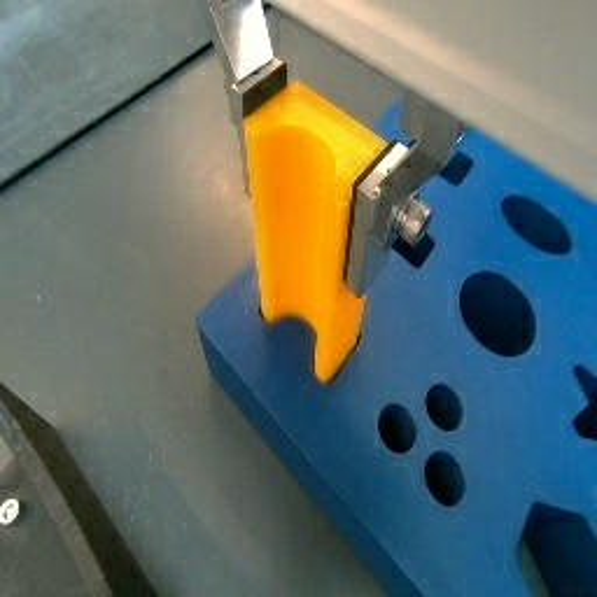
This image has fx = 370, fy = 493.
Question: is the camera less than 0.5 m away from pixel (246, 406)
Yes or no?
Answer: yes

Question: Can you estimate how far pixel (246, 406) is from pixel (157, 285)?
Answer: 10.7 cm

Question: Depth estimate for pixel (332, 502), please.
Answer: 17.9 cm

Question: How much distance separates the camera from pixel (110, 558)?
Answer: 16.1 cm

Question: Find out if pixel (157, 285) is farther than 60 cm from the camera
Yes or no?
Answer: no

